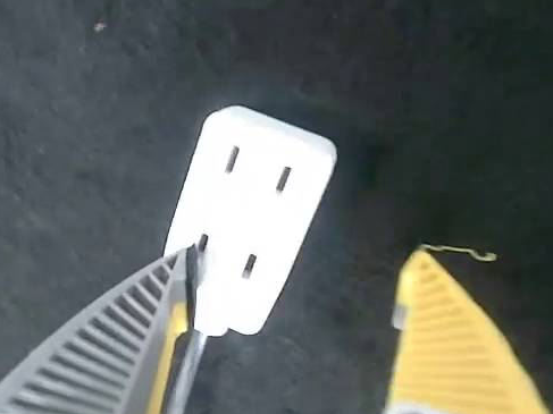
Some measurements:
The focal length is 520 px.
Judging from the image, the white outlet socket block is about 5.5 cm long.
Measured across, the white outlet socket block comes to 3.0 cm.
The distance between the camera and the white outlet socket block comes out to 11.8 cm.
